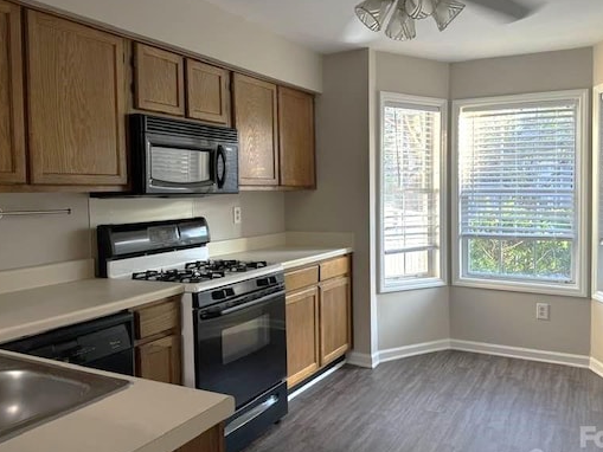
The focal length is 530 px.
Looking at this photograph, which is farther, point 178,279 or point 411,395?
point 411,395

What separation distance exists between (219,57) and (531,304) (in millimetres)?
2934

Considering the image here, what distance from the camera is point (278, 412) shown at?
3043 mm

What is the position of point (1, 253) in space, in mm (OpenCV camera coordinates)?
(-1291, 119, 2355)

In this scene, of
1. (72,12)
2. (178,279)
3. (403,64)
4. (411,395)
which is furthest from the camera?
(403,64)

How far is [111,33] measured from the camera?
246 cm

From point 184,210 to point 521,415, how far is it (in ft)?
7.75

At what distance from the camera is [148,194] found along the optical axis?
2647mm

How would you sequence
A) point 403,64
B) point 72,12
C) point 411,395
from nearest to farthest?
point 72,12 → point 411,395 → point 403,64

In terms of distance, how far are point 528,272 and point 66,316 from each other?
3412mm

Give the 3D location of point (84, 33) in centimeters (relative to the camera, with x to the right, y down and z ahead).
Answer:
(-94, -84, 234)

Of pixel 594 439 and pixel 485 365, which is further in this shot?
pixel 485 365

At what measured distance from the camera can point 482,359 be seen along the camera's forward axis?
4130mm

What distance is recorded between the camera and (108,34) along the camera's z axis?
8.03 ft

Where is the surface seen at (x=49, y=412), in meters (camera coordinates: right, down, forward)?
(-0.49, 0.36, 1.06)

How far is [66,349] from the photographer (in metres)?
1.95

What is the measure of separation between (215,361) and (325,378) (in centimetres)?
142

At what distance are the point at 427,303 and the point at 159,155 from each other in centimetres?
258

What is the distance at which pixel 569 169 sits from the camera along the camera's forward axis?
3.87 meters

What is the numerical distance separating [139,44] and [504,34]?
7.66 ft

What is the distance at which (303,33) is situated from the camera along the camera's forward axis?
3477 mm

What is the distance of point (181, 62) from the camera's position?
2.85 metres

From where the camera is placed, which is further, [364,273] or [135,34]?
[364,273]
